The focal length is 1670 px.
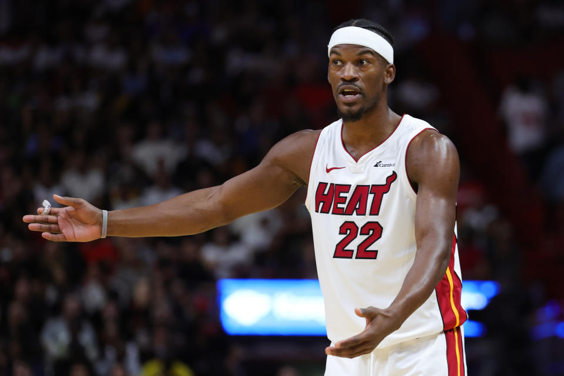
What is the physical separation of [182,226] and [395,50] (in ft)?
67.9

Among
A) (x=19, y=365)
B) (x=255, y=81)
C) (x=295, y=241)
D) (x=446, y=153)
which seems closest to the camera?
(x=446, y=153)

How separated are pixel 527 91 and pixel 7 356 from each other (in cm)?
1256

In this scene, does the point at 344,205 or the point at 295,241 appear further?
the point at 295,241

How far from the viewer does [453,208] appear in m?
8.48

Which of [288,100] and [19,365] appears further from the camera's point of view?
[288,100]

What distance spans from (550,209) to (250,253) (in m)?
6.61

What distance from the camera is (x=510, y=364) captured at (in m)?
22.7

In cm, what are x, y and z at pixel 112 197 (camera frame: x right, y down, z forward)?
(-245, 14, 2406)

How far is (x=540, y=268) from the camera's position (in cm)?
2606

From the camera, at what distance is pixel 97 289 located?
21.9 meters

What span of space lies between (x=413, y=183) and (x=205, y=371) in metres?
12.4

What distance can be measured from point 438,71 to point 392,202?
2347 centimetres

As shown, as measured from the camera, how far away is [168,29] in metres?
29.9

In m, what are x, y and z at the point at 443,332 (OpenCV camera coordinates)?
(0.87, 0.78, 8.98)

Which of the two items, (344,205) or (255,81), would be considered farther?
(255,81)

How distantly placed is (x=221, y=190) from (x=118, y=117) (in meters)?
16.8

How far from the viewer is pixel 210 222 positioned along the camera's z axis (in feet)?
33.6

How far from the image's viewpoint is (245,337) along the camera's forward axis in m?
21.9

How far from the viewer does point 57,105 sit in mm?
26984

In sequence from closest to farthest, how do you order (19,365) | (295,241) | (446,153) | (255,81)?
(446,153) → (19,365) → (295,241) → (255,81)

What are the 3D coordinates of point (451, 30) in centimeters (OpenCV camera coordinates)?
(337, -314, 3312)

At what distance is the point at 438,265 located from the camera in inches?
313
